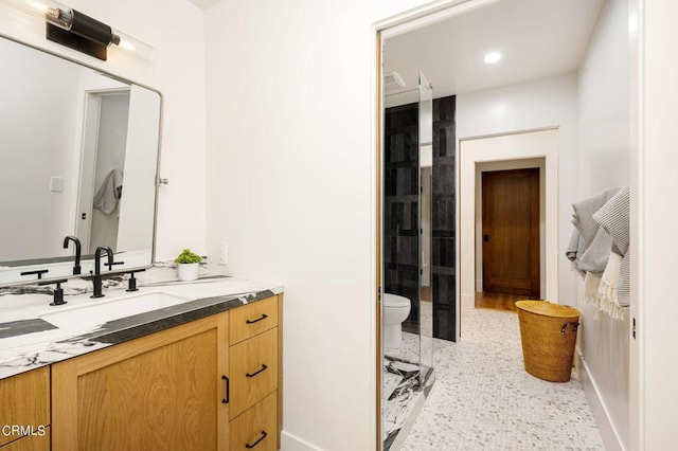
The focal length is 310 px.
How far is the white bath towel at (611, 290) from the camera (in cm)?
113.2
